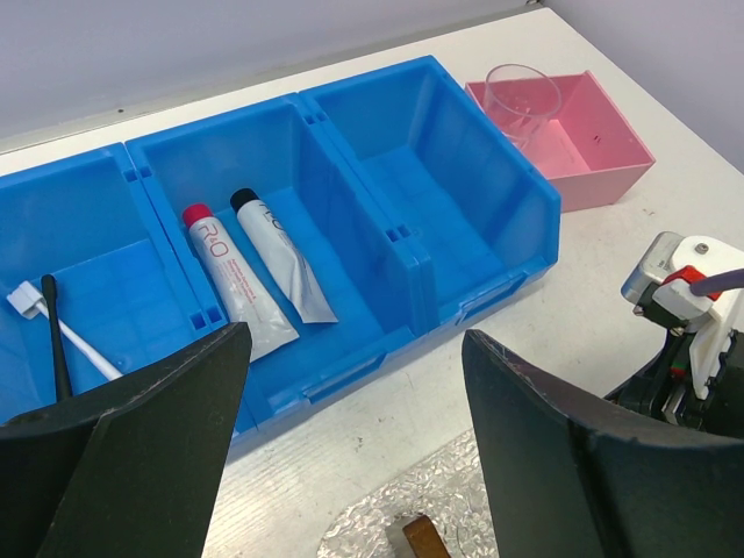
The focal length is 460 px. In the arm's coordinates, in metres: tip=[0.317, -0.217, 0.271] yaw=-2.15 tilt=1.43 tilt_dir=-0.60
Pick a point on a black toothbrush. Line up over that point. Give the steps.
Black toothbrush: pixel (63, 384)
Going straight down, the gripper lands at: (320, 467)
Offset right in the image ≈ -0.204 m
Offset up in the image ≈ 0.048 m
Image right, in the arm's axes = (cos(yaw), sin(yaw)) = (cos(-2.15), sin(-2.15)) = (-0.547, -0.837)
Image up, in the arm's axes = (-sin(yaw), cos(yaw)) = (0.837, -0.547)
Move = offset right × image right + offset up × image up = -0.204 × (-0.547, -0.837) + 0.048 × (0.837, -0.547) = (0.152, 0.144) m
New position = tip + move = (0.317, -0.217) + (0.152, 0.144) = (0.469, -0.073) m
Length of the move = √(0.152² + 0.144²) = 0.209 m
Already lined up (within 0.02 m)? 0.209 ≥ 0.02, so no
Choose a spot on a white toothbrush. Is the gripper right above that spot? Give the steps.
White toothbrush: pixel (27, 299)
Going straight down, the gripper lands at: (320, 467)
Offset right in the image ≈ -0.254 m
Offset up in the image ≈ 0.117 m
Image right, in the arm's axes = (cos(yaw), sin(yaw)) = (cos(-2.15), sin(-2.15)) = (-0.547, -0.837)
Image up, in the arm's axes = (-sin(yaw), cos(yaw)) = (0.837, -0.547)
Move = offset right × image right + offset up × image up = -0.254 × (-0.547, -0.837) + 0.117 × (0.837, -0.547) = (0.237, 0.149) m
New position = tip + move = (0.317, -0.217) + (0.237, 0.149) = (0.554, -0.068) m
Length of the move = √(0.237² + 0.149²) = 0.280 m
Lined up (within 0.02 m)? 0.280 ≥ 0.02, so no
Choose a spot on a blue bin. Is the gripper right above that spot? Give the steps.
Blue bin: pixel (267, 148)
Going straight down, the gripper lands at: (320, 467)
Offset right in the image ≈ -0.071 m
Offset up in the image ≈ 0.266 m
Image right, in the arm's axes = (cos(yaw), sin(yaw)) = (cos(-2.15), sin(-2.15)) = (-0.547, -0.837)
Image up, in the arm's axes = (-sin(yaw), cos(yaw)) = (0.837, -0.547)
Move = offset right × image right + offset up × image up = -0.071 × (-0.547, -0.837) + 0.266 × (0.837, -0.547) = (0.261, -0.086) m
New position = tip + move = (0.317, -0.217) + (0.261, -0.086) = (0.578, -0.303) m
Length of the move = √(0.261² + (-0.086)²) = 0.275 m
Lined up (within 0.02 m)? 0.275 ≥ 0.02, so no
